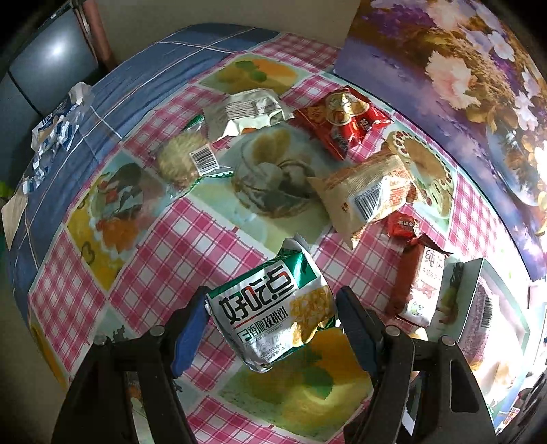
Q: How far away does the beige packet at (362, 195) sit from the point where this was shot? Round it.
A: 0.14 meters
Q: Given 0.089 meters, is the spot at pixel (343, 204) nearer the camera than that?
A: no
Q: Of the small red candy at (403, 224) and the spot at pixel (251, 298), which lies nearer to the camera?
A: the spot at pixel (251, 298)
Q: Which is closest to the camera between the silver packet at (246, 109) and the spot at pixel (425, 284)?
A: the spot at pixel (425, 284)
